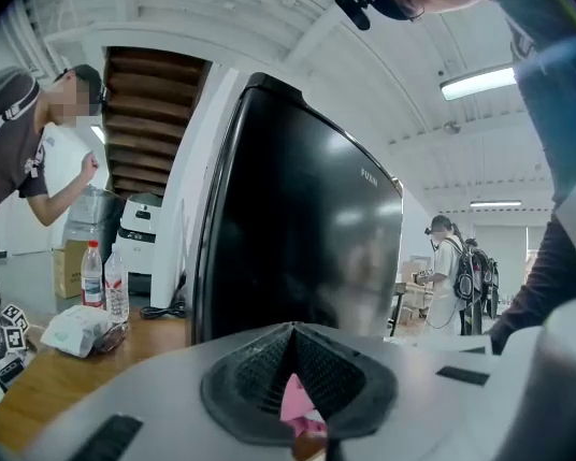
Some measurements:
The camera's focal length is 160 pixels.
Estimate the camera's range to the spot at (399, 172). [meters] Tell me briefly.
Roughly 2.54 meters.
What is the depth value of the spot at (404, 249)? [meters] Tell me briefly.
Around 4.69 meters.
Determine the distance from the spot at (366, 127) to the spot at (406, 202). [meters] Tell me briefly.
Approximately 4.13 meters.
